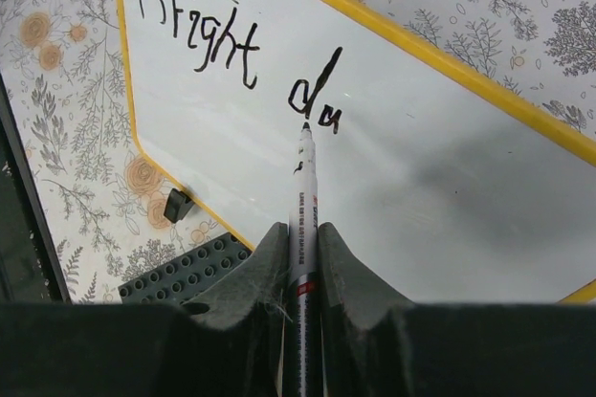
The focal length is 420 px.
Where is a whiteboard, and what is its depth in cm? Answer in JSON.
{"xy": [477, 213], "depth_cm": 17.9}
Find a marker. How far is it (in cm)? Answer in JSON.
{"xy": [308, 366], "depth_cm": 9.6}
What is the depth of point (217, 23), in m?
0.22
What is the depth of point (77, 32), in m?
0.42
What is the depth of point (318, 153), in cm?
22.1
